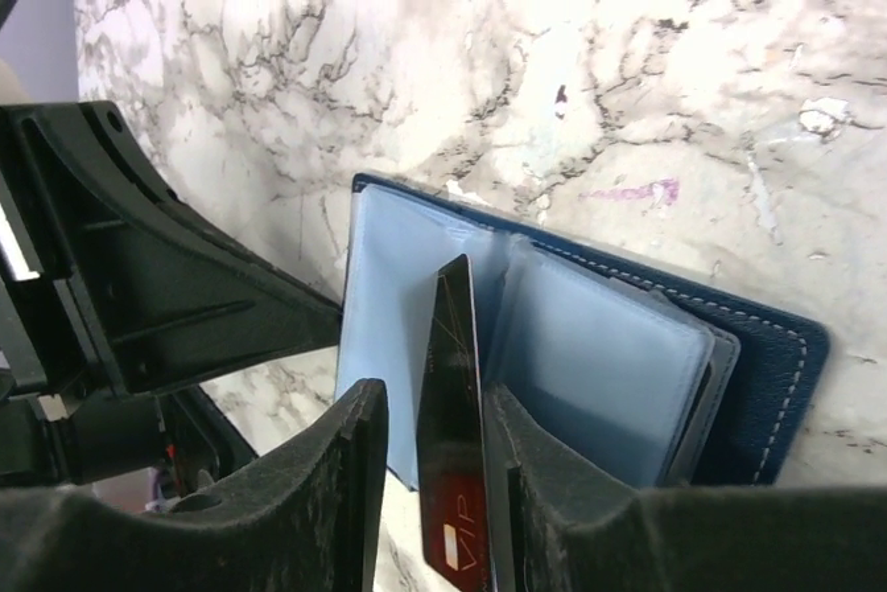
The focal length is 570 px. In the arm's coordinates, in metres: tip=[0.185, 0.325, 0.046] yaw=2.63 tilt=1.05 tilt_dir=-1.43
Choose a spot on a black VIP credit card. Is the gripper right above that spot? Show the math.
Black VIP credit card: pixel (448, 426)
Spot straight below the gripper: (449, 389)
Error right in the image ≈ -0.001 m
Error up in the image ≈ -0.011 m
Image right, in the arm's axes = (cos(yaw), sin(yaw)) = (cos(2.63), sin(2.63)) = (-0.872, 0.490)
Image up, in the arm's axes = (-sin(yaw), cos(yaw)) = (-0.490, -0.872)
Move = error right · image right + error up · image up = -0.001 · (-0.872, 0.490) + (-0.011) · (-0.490, -0.872) = (0.006, 0.009) m
New position = tip + move = (0.185, 0.325) + (0.006, 0.009) = (0.191, 0.334) m
Distance to move = √(0.006² + 0.009²) = 0.011 m
Lined up (within 0.02 m)? 0.011 < 0.02, so yes
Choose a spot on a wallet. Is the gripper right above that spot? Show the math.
Wallet: pixel (661, 370)
Spot straight below the gripper: (449, 389)
Error right in the image ≈ 0.057 m
Error up in the image ≈ 0.011 m
Image right, in the arm's axes = (cos(yaw), sin(yaw)) = (cos(2.63), sin(2.63)) = (-0.872, 0.490)
Image up, in the arm's axes = (-sin(yaw), cos(yaw)) = (-0.490, -0.872)
Move = error right · image right + error up · image up = 0.057 · (-0.872, 0.490) + 0.011 · (-0.490, -0.872) = (-0.055, 0.018) m
New position = tip + move = (0.185, 0.325) + (-0.055, 0.018) = (0.130, 0.343) m
Distance to move = √((-0.055)² + 0.018²) = 0.058 m
Lined up (within 0.02 m)? 0.058 ≥ 0.02, so no
